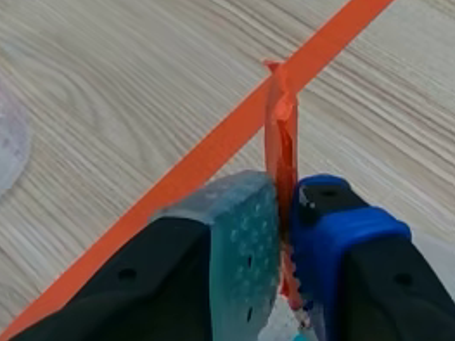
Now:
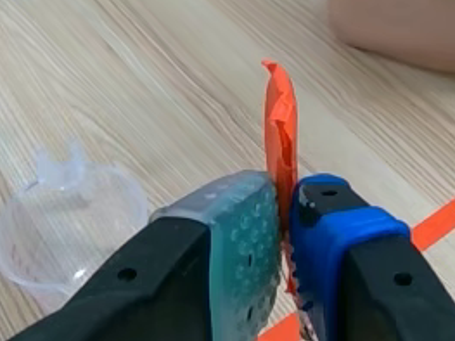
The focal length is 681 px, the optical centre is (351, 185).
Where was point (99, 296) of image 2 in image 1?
on the gripper
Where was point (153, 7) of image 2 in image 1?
out of view
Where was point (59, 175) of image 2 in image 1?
out of view
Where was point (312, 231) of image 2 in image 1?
on the gripper
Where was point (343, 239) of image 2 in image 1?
on the gripper
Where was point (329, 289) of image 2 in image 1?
on the gripper
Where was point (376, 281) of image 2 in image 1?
on the gripper
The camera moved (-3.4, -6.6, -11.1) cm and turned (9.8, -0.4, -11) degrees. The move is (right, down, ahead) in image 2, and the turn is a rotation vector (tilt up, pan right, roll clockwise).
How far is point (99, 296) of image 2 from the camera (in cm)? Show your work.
Match in image 1: it moves with the camera, so can't triangulate
Estimated depth ≈ 8.2 cm
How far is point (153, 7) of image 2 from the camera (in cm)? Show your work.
Match in image 1: out of view, so can't triangulate
Estimated depth ≈ 68.0 cm
